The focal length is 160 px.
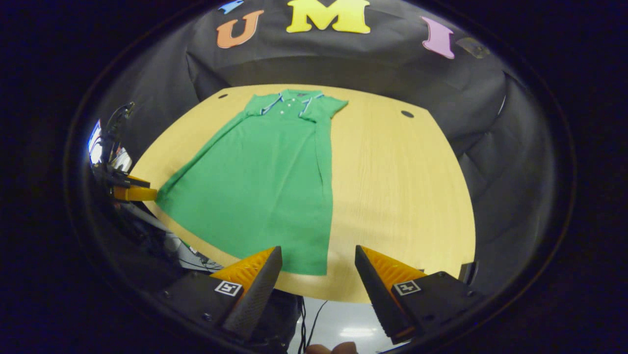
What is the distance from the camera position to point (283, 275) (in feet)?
0.590

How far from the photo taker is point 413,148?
1.114 feet

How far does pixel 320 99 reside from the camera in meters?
0.492

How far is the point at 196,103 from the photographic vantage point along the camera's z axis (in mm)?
635

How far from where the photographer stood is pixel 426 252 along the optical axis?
0.187 m

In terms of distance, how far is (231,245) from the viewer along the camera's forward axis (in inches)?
7.92

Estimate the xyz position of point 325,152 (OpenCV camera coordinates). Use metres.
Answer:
(0.021, -0.068, 0.318)

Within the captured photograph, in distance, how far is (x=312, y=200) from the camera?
0.252 m

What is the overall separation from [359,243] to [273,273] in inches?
5.64

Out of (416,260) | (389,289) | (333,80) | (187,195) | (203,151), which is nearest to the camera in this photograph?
(389,289)

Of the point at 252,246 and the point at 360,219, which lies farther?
the point at 360,219

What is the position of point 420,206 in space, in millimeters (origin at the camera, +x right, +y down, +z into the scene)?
(196, 53, 242)

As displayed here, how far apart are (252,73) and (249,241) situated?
848 millimetres

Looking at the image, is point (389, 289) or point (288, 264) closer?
point (389, 289)

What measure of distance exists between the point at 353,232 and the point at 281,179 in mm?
159

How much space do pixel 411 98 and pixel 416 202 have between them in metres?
0.596

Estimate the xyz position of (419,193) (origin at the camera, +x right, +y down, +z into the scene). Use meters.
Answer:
(0.206, 0.027, 0.259)

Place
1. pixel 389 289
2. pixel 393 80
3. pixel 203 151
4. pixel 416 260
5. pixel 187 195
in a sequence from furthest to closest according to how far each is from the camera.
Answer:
1. pixel 393 80
2. pixel 203 151
3. pixel 187 195
4. pixel 416 260
5. pixel 389 289

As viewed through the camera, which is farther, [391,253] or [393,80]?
[393,80]

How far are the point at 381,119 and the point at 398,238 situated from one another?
38.8 centimetres

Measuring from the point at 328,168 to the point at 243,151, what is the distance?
0.653 feet

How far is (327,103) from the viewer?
460 millimetres

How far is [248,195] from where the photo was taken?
0.839 ft
